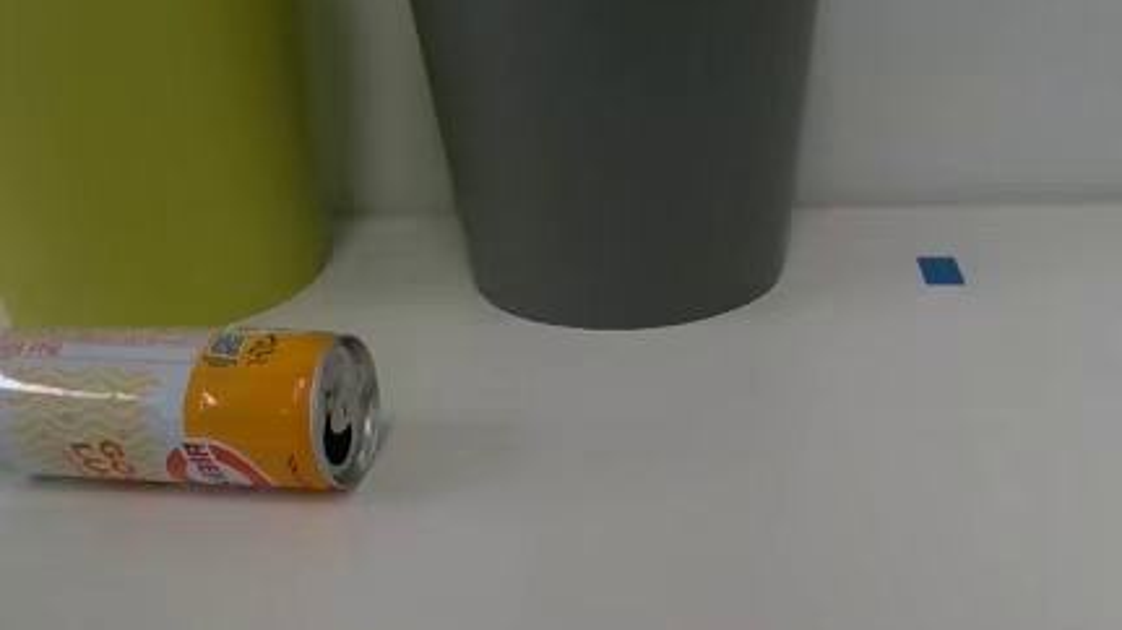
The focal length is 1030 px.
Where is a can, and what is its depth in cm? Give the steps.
Location: (167, 407)
Opposite edges: (185, 482), (191, 331)
Size in pixels = √((191 - 185)² + (482 - 331)²) = 151 px
Physical size ≈ 5.1 cm
Depth = focal length × physical size / size in pixels = 1030 × 5.1 / 151 = 34.8 cm
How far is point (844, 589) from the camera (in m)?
0.297
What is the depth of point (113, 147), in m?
0.423
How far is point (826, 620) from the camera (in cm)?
28.6
